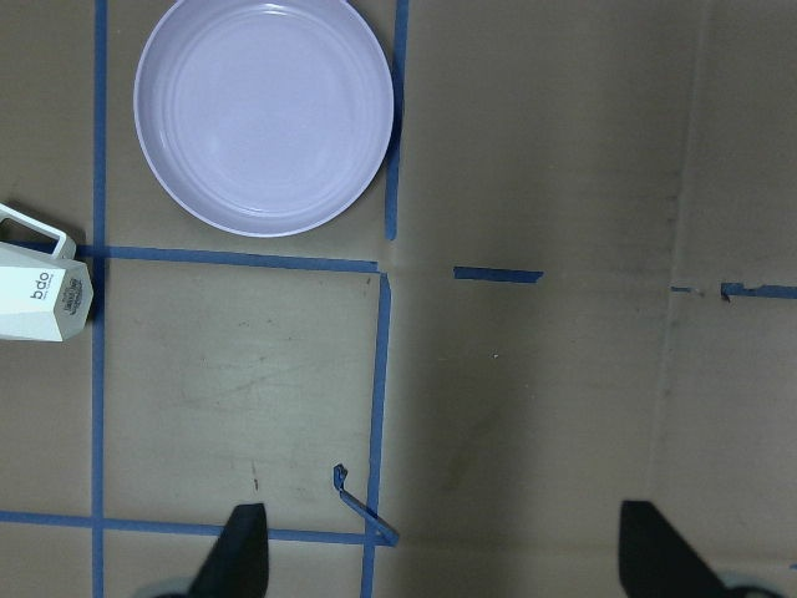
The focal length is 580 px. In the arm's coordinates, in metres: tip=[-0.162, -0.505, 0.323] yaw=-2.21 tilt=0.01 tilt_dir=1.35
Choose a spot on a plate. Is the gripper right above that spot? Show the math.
Plate: at (264, 99)
Spot straight below the gripper: (419, 327)
Gap right in the picture ≈ -0.123 m
Gap up in the picture ≈ 0.186 m
Picture right, in the arm's axes = (cos(yaw), sin(yaw)) = (cos(-2.21), sin(-2.21)) = (-0.597, -0.803)
Picture up, in the arm's axes = (-sin(yaw), cos(yaw)) = (0.803, -0.597)
Move = gap right · picture right + gap up · picture up = -0.123 · (-0.597, -0.803) + 0.186 · (0.803, -0.597) = (0.223, -0.012) m
New position = tip + move = (-0.162, -0.505) + (0.223, -0.012) = (0.061, -0.517) m
Length of the move = √(0.223² + (-0.012)²) = 0.223 m
Lined up (within 0.02 m)? 0.223 ≥ 0.02, so no
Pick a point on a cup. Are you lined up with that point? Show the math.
Cup: at (45, 287)
Spot straight below the gripper: (419, 327)
Gap right in the picture ≈ -0.277 m
Gap up in the picture ≈ 0.041 m
Picture right, in the arm's axes = (cos(yaw), sin(yaw)) = (cos(-2.21), sin(-2.21)) = (-0.597, -0.803)
Picture up, in the arm's axes = (-sin(yaw), cos(yaw)) = (0.803, -0.597)
Move = gap right · picture right + gap up · picture up = -0.277 · (-0.597, -0.803) + 0.041 · (0.803, -0.597) = (0.198, 0.198) m
New position = tip + move = (-0.162, -0.505) + (0.198, 0.198) = (0.036, -0.307) m
Length of the move = √(0.198² + 0.198²) = 0.280 m
Lined up (within 0.02 m)? 0.280 ≥ 0.02, so no
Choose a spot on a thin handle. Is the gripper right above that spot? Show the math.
Thin handle: at (65, 248)
Spot straight below the gripper: (419, 327)
Gap right in the picture ≈ -0.282 m
Gap up in the picture ≈ 0.069 m
Picture right, in the arm's axes = (cos(yaw), sin(yaw)) = (cos(-2.21), sin(-2.21)) = (-0.597, -0.803)
Picture up, in the arm's axes = (-sin(yaw), cos(yaw)) = (0.803, -0.597)
Move = gap right · picture right + gap up · picture up = -0.282 · (-0.597, -0.803) + 0.069 · (0.803, -0.597) = (0.224, 0.185) m
New position = tip + move = (-0.162, -0.505) + (0.224, 0.185) = (0.062, -0.320) m
Length of the move = √(0.224² + 0.185²) = 0.291 m
Lined up (within 0.02 m)? 0.291 ≥ 0.02, so no
